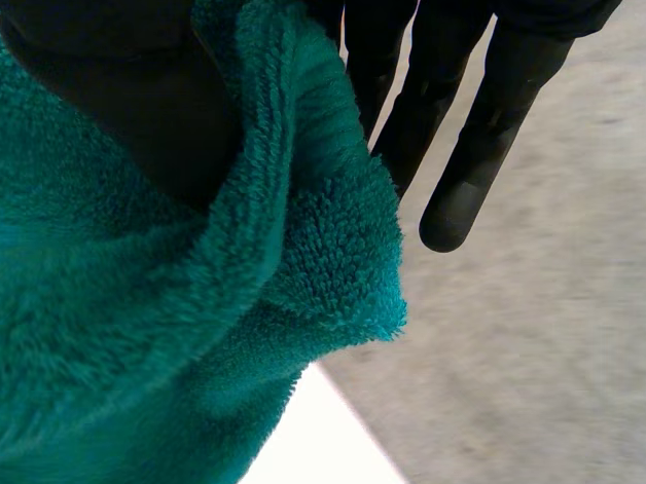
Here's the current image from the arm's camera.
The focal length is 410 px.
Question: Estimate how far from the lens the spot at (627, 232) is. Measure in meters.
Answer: Approximately 0.556 meters.

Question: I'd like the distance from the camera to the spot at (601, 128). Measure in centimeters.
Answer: 57.7 centimeters or so.

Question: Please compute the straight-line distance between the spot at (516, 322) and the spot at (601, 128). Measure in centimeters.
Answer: approx 30.2 centimeters

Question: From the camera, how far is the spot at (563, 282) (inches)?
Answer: Depth: 22.7 inches.

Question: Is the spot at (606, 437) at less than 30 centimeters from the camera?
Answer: no

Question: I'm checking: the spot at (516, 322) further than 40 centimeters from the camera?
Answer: yes

